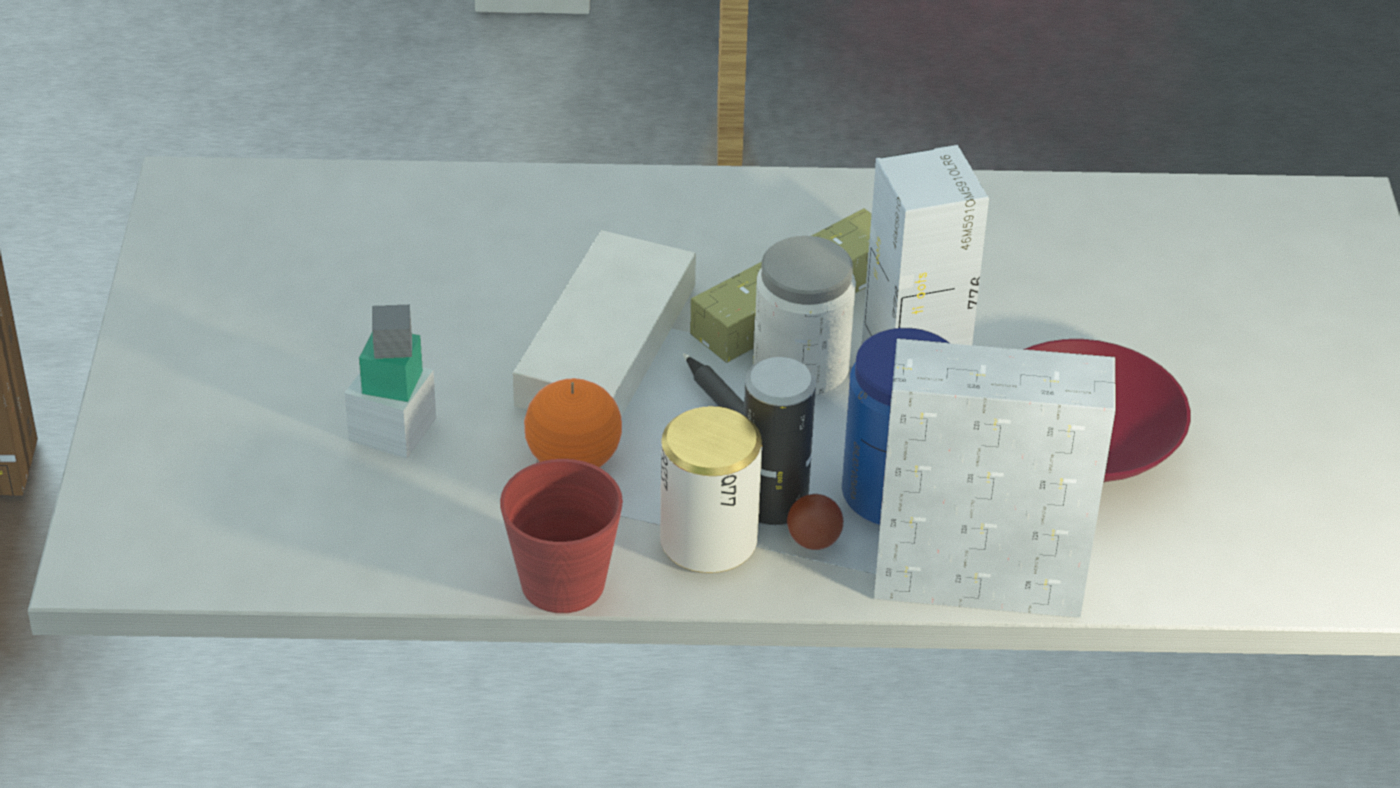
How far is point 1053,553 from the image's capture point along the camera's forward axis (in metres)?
1.975

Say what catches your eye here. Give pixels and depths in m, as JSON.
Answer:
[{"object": "jar", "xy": [806, 307], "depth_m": 2.128}, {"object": "cube", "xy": [391, 417], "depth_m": 2.108}]

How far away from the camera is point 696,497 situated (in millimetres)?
1988

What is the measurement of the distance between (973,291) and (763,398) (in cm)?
23.1

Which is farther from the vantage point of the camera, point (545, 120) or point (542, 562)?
point (545, 120)

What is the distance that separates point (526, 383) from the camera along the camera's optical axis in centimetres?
215.6

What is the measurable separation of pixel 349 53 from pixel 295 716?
128.4 centimetres

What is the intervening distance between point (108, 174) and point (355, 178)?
4.776ft

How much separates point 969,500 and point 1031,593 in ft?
0.343

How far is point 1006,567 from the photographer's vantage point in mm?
1990

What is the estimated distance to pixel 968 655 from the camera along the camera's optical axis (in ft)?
10.227

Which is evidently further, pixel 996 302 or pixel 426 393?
pixel 996 302

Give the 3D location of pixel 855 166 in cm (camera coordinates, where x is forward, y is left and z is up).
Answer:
(380.0, -21.8, 32.0)

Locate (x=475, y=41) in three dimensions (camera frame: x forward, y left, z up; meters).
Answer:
(4.008, 0.333, 0.522)

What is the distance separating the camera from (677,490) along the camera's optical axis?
1.994 meters

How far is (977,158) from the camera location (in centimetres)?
381.9

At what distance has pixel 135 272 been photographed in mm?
2295

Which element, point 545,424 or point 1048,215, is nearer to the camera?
point 545,424
